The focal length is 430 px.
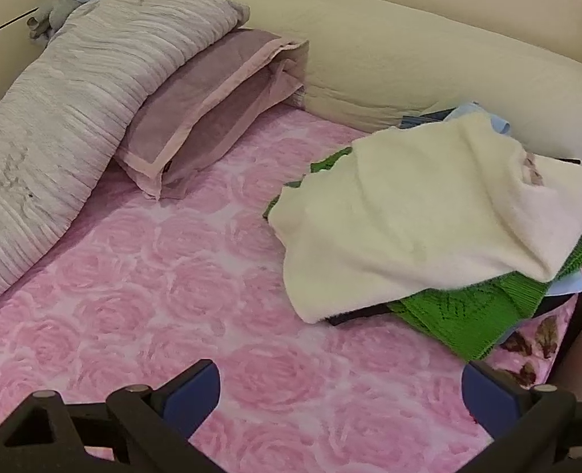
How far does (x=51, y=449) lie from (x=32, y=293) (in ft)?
2.493

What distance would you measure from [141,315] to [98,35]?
0.667 metres

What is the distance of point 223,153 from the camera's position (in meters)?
0.901

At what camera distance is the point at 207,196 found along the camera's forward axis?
2.686ft

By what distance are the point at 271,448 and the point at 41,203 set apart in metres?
0.586

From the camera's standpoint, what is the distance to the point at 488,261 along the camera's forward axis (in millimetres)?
471

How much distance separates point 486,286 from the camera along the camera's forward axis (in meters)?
0.497

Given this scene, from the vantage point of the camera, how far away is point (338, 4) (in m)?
0.845

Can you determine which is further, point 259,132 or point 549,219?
point 259,132

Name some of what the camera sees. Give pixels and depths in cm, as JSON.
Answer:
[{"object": "grey quilt", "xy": [6, 137], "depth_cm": 79.6}, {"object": "mauve pillow", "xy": [211, 102], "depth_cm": 80.4}, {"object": "pink rose-patterned bedspread", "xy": [132, 298], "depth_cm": 66.5}]

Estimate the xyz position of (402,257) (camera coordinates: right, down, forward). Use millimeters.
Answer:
(139, 25, 523)

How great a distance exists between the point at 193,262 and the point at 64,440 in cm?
64.4

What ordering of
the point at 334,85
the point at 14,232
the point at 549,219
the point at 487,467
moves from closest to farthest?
the point at 487,467
the point at 549,219
the point at 14,232
the point at 334,85

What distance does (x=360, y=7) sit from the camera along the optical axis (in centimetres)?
83.2

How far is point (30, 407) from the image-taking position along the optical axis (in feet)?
0.276

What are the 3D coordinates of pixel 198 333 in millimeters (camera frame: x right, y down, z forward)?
(-138, 140, 612)

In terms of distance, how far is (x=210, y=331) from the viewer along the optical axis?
61.2 centimetres

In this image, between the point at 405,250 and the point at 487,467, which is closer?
the point at 487,467
